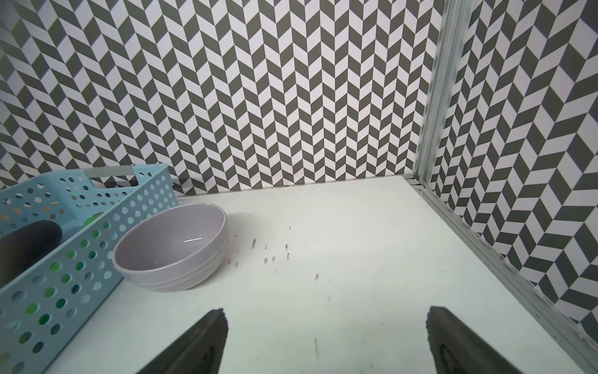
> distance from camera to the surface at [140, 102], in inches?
16 inches.
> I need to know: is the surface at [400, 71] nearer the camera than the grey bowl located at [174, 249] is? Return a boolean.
False
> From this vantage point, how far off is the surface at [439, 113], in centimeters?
44 centimeters.
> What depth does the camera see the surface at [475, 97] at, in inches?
14 inches.
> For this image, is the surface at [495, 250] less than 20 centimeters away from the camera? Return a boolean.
False
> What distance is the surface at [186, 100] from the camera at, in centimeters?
42 centimeters.
